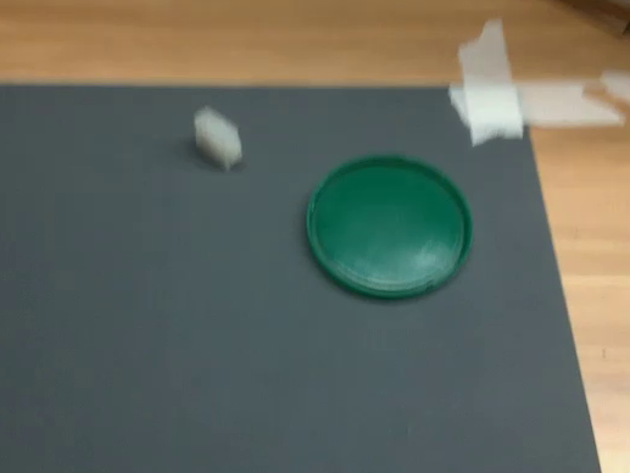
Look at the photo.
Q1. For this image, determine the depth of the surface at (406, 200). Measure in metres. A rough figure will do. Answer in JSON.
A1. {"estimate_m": 0.40}

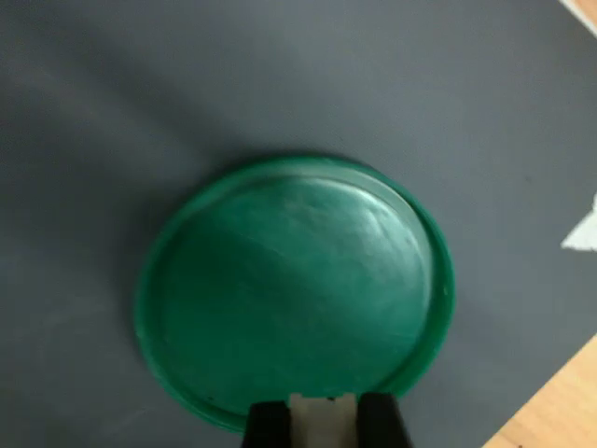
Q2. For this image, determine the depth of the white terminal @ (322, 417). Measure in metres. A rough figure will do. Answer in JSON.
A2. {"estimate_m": 0.10}

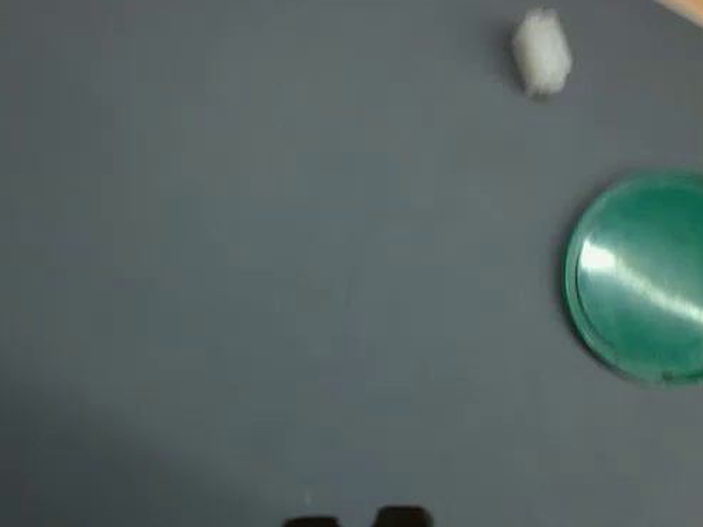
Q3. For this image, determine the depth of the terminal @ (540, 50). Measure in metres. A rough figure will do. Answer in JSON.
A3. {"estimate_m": 0.35}

